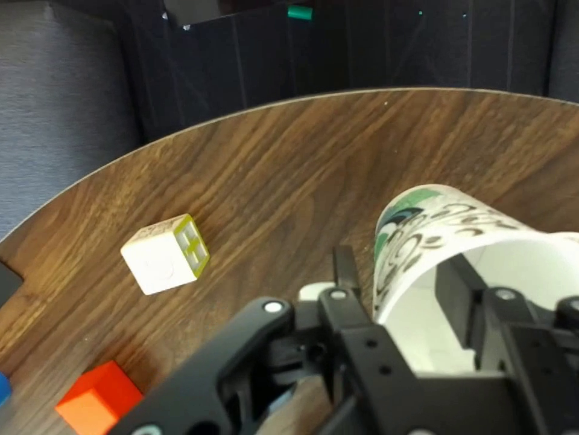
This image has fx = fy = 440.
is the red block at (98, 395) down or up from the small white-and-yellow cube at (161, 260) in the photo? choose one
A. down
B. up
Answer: A
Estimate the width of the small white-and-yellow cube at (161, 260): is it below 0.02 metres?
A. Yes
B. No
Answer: B
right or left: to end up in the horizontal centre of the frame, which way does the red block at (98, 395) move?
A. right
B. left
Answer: A
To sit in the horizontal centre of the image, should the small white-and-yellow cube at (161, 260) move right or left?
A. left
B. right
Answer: B
